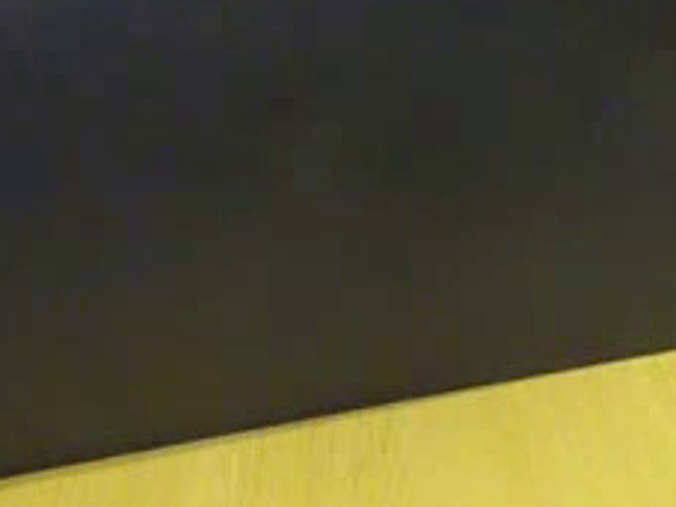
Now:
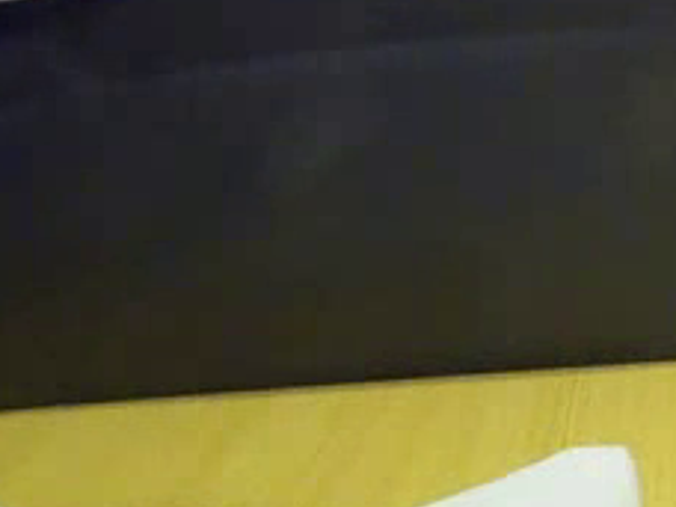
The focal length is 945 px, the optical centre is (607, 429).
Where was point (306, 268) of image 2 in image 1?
[311, 200]
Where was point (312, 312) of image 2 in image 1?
[312, 282]
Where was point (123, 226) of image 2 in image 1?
out of view
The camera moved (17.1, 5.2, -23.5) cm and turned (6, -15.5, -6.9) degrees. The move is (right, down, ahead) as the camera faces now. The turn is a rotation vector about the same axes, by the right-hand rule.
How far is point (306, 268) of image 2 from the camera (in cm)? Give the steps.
Match in image 1: (311, 200)
Lens distortion: too large to triangulate
Depth ≈ 52.9 cm
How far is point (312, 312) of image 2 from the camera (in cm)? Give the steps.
Match in image 1: (312, 282)
Lens distortion: too large to triangulate
Depth ≈ 55.3 cm
